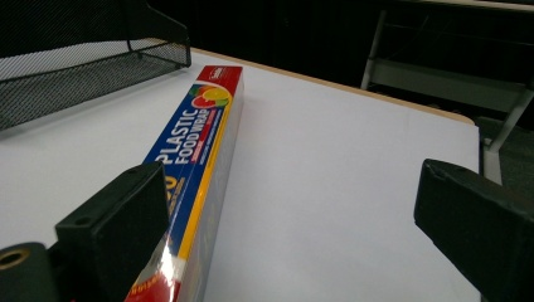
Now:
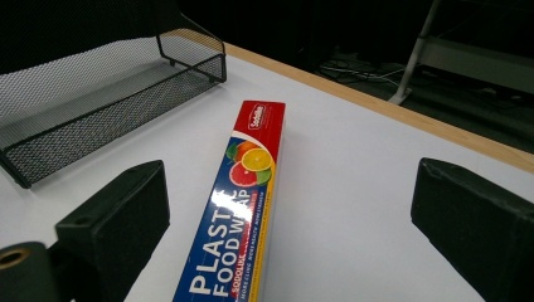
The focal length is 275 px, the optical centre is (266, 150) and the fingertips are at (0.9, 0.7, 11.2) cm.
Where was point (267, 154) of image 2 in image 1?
[225, 91]
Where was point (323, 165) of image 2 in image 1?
[279, 118]
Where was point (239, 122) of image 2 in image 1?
[201, 76]
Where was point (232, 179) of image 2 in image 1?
[194, 104]
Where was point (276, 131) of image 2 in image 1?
[233, 80]
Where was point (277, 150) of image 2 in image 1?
[234, 89]
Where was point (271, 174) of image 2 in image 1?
[228, 102]
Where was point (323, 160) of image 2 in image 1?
[279, 115]
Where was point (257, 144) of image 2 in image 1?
[216, 86]
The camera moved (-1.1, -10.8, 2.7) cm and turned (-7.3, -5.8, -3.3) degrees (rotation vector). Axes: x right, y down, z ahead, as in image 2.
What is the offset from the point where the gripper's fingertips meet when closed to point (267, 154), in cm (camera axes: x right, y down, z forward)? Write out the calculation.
Same point in image 1: (225, 91)
Lens distortion: small
Corrected for the turn = (225, 91) rotated by (7.3, 5.8, 3.3) degrees = (257, 52)
Shift in y = 52 - 154 = -102 px
Pixels from centre = 52 - 150 = -98 px
Depth = (focal length · move down - pixels from centre · move ahead) / shift = (275 · (-10.8) - (-98) · 2.7) / (-102) = (-2970 - (-264.6)) / (-102) = -2705.4 / (-102) = 26.5 cm
Right of the camera = (x - centre x) · depth / focal length = (267 - 266) · 26.5 / 275 = 0.1 cm
Down from the camera = (y - centre y) · depth / focal length = (154 - 150) · 26.5 / 275 = 0.4 cm
Offset = (right, down, depth) - fingertips = (0.1, 0.4, 26.5) - (0.9, 0.7, 11.2) = (-0.8, -0.3, 15.3) cm
Is that point where the fingertips would close? no
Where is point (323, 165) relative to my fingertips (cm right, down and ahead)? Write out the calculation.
Same point in image 1: (279, 118)
Lens distortion: small
Corrected for the turn = (279, 118) rotated by (7.3, 5.8, 3.3) degrees = (311, 83)
Shift in y = 83 - 165 = -82 px
Pixels from centre = 83 - 150 = -67 px
Depth = (focal length · move down - pixels from centre · move ahead) / shift = (275 · (-10.8) - (-67) · 2.7) / (-82) = (-2970 - (-180.9)) / (-82) = -2789.1 / (-82) = 34.0 cm
Right of the camera = (x - centre x) · depth / focal length = (323 - 266) · 34.0 / 275 = 7.0 cm
Down from the camera = (y - centre y) · depth / focal length = (165 - 150) · 34.0 / 275 = 1.9 cm
Offset = (right, down, depth) - fingertips = (7.0, 1.9, 34.0) - (0.9, 0.7, 11.2) = (6.1, 1.2, 22.8) cm
Is that point where the fingertips would close? no
